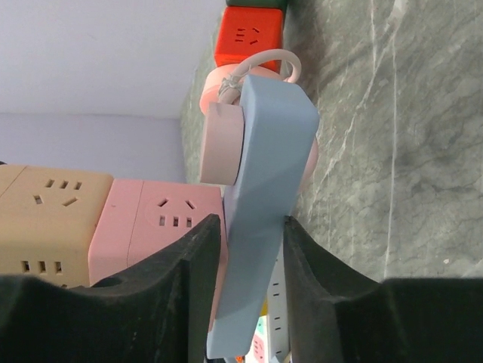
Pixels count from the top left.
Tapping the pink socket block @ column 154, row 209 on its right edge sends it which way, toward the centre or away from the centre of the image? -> away from the centre
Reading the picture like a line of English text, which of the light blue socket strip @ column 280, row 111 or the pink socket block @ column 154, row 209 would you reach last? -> the light blue socket strip
